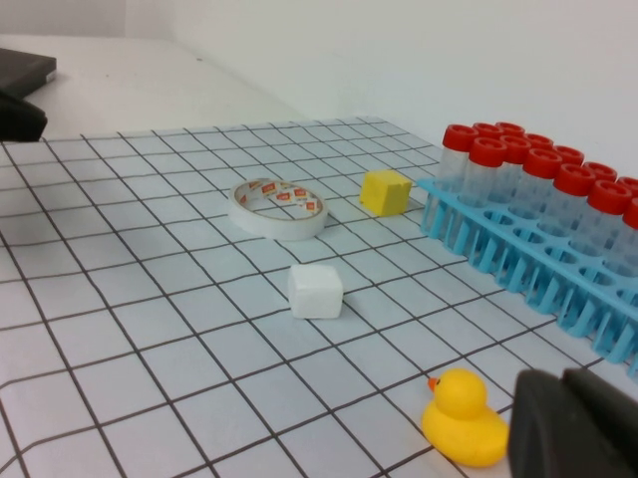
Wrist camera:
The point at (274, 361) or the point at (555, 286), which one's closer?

point at (274, 361)

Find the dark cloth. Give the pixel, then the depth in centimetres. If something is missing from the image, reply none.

none

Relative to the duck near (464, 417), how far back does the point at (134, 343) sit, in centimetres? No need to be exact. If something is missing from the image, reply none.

5

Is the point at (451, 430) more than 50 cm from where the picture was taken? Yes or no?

no

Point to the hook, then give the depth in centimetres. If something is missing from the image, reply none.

none

